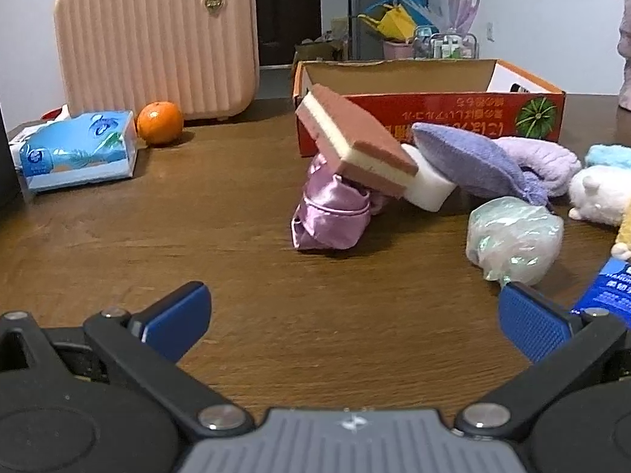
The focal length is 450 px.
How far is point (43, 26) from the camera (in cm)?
233.9
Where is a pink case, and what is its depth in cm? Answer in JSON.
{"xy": [168, 25], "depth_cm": 55.9}
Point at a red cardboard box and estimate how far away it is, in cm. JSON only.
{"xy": [494, 98], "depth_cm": 49.8}
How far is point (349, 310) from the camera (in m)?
0.28
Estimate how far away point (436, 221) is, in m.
0.38
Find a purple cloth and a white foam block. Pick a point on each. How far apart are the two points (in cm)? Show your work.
Purple cloth: at (333, 213), depth ≈ 31.6 cm
White foam block: at (430, 188), depth ≈ 36.6 cm
Gap in the image plane ≈ 7.8 cm
Depth gap = 36.6 - 31.6 = 5.0 cm
Distance = sqrt(gap in the image plane^2 + depth gap^2) = sqrt(7.8^2 + 5.0^2) = 9.3 cm
